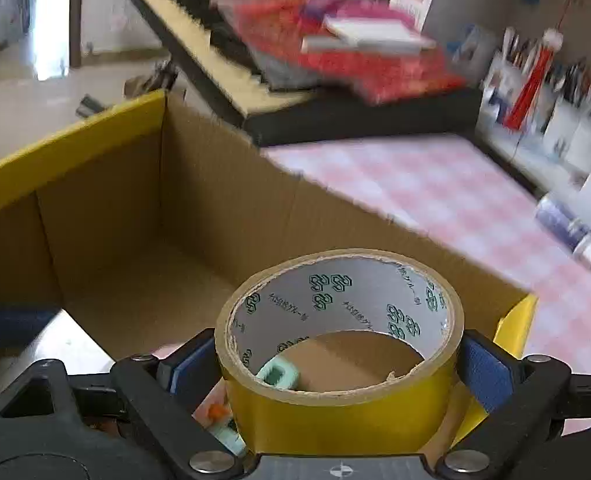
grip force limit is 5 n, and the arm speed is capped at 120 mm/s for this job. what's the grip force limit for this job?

the grip force limit is 5 n.

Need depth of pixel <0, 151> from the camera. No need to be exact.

Around 1544 mm

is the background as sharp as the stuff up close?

no, the background is blurrier than the things near the camera.

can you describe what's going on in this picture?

a gripper is holding a roll of yellow tape over an open cardboard box with a few items inside. the box is next to a surface with a pink and white checked covering. further back there's a dark-edged container with red stuff in it, plus some blurry clutter.

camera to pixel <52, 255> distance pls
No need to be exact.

Around 230 mm

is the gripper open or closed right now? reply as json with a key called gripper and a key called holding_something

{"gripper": "closed around an object", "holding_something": true}

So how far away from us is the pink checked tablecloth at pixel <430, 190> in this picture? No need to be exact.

Around 446 mm

